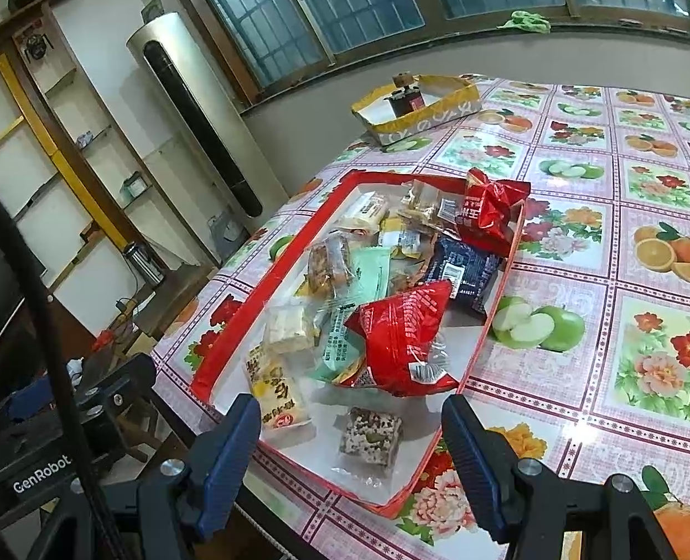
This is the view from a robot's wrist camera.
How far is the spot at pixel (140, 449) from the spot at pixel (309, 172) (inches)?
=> 73.5 in.
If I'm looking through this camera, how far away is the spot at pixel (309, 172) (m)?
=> 2.102 m.
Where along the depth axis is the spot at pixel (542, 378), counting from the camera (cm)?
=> 18.9 cm.
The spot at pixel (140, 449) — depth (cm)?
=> 130.0 cm.
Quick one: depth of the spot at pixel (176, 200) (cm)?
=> 197.5 cm.
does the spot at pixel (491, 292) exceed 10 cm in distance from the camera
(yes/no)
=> Yes.
